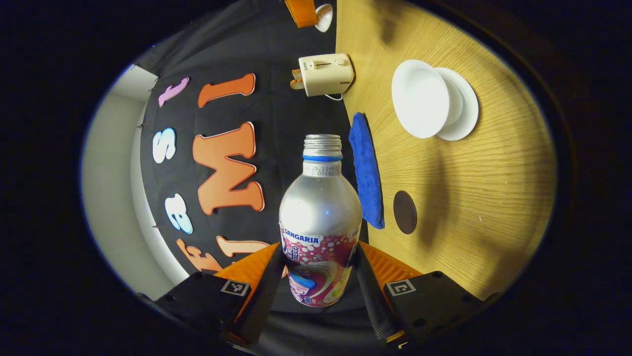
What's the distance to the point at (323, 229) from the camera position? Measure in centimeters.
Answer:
About 9.2 cm
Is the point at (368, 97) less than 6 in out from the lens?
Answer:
No
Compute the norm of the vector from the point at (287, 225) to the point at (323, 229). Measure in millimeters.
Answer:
About 26 mm
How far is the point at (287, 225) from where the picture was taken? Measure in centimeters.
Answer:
About 10.1 cm
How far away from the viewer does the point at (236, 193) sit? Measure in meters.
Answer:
About 0.540 m
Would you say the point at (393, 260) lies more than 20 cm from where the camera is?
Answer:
No
